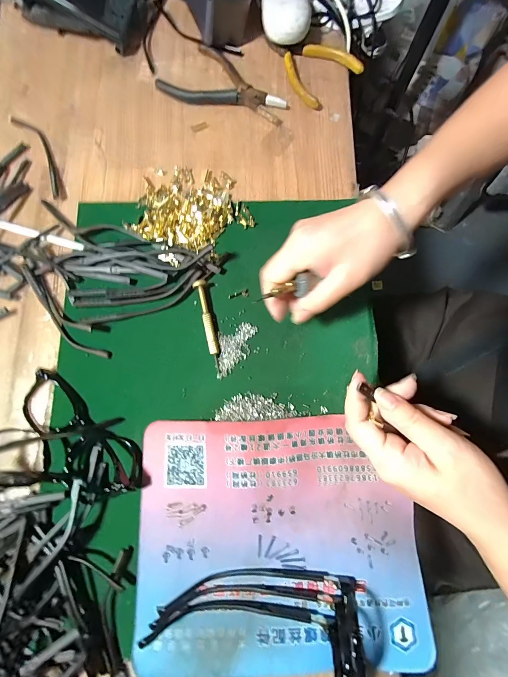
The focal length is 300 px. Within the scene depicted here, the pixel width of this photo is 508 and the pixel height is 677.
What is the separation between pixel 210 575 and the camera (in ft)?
0.836

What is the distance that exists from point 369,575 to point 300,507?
0.075 metres

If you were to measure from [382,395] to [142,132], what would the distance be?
0.393m

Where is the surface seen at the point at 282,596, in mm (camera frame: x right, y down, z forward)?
(24, 216, 249)

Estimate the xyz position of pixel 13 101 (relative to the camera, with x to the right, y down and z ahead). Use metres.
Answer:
(-0.292, -0.288, 0.362)

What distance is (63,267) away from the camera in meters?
0.306

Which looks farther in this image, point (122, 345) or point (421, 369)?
point (421, 369)

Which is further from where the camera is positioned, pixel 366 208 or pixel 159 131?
pixel 159 131

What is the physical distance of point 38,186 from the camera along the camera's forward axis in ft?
1.130

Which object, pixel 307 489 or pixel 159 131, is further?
pixel 159 131

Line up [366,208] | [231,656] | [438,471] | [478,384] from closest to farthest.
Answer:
[438,471]
[366,208]
[231,656]
[478,384]

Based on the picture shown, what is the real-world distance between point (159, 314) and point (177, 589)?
0.799 ft

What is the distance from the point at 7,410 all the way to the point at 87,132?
32.4 cm

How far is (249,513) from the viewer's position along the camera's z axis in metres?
0.262

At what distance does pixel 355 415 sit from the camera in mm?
212

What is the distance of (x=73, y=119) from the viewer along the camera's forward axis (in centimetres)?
35.4

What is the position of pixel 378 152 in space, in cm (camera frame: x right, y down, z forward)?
(48.3, -72.6, 116.0)

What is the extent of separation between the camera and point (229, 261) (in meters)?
0.316

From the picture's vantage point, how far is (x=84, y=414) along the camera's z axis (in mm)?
280

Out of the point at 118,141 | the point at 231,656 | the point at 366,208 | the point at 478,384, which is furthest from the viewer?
the point at 118,141

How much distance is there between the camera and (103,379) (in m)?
0.294

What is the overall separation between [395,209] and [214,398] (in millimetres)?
216

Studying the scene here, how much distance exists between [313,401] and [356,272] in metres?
0.130
